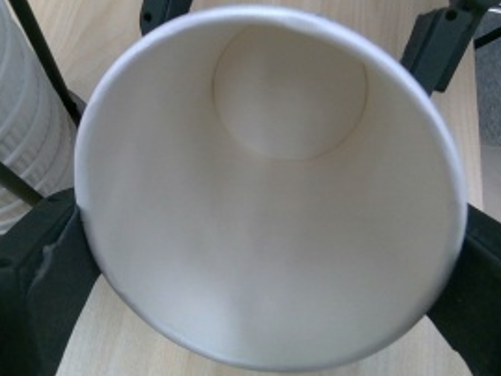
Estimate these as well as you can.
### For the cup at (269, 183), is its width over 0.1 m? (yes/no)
no

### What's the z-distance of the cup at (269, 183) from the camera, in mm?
The cup at (269, 183) sits about 134 mm away.

